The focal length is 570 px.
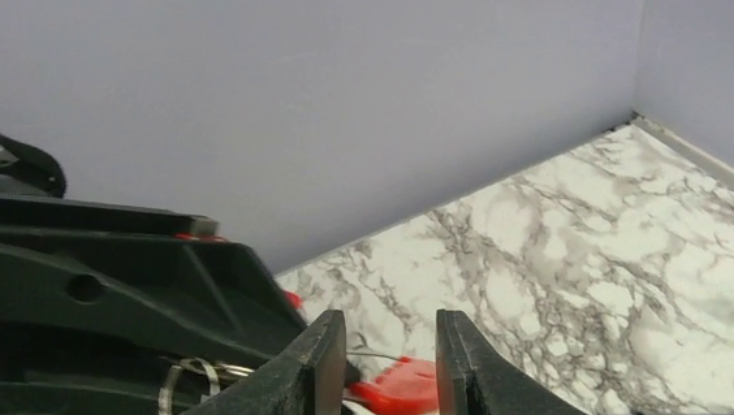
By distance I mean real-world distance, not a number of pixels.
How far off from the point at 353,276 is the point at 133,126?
0.317m

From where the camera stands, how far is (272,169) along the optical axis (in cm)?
74.8

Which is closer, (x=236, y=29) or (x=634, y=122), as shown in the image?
(x=236, y=29)

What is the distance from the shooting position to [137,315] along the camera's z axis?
0.161m

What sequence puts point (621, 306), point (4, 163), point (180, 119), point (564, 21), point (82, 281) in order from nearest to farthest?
1. point (82, 281)
2. point (4, 163)
3. point (621, 306)
4. point (180, 119)
5. point (564, 21)

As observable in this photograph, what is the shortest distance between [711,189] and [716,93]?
131 millimetres

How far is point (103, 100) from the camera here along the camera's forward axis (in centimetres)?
63.5

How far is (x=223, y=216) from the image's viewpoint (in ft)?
2.490

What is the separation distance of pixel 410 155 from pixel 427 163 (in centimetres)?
3.3

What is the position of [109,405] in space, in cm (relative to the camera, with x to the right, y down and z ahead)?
(-7.2, 5.6, 16.2)

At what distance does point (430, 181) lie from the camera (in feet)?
2.787

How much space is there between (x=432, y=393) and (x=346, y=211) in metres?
0.650

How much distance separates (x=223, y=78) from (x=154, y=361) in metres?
0.534

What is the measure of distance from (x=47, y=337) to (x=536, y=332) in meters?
0.544

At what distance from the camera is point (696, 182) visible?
0.744 meters

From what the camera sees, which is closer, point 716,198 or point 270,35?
point 270,35

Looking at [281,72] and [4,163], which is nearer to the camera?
[4,163]

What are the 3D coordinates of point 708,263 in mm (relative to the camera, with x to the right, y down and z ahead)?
(410, 66, 637)

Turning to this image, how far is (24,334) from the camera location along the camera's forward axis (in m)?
0.169

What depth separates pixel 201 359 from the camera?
0.537 ft

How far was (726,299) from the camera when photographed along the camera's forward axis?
594mm

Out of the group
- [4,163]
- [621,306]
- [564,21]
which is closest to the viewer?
[4,163]

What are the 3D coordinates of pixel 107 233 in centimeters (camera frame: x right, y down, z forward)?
(-8.2, 0.9, 18.6)
